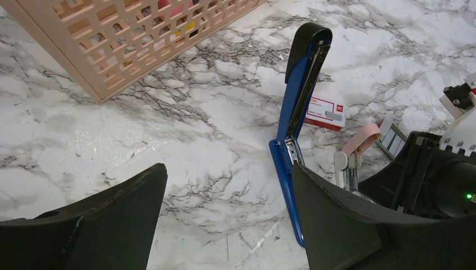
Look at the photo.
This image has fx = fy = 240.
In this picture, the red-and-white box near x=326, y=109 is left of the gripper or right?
right

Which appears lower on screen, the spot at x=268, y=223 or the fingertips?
the spot at x=268, y=223

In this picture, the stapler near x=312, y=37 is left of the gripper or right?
right

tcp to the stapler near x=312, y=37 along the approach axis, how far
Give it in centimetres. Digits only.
11.5

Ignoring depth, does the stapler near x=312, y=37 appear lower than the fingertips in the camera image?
no

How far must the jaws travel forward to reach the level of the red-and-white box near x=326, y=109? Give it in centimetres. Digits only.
17.0

